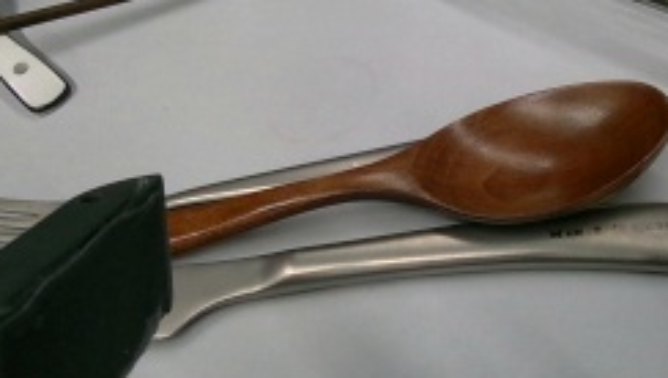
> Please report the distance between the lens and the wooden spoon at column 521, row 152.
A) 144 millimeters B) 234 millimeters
A) 144 millimeters
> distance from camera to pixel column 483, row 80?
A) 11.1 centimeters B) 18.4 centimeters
B) 18.4 centimeters
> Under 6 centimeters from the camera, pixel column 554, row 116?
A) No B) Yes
A) No
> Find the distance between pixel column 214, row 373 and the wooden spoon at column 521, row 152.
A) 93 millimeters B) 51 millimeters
A) 93 millimeters
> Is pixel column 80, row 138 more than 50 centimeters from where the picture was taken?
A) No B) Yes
A) No
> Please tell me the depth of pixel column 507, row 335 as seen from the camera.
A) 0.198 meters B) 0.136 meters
B) 0.136 meters
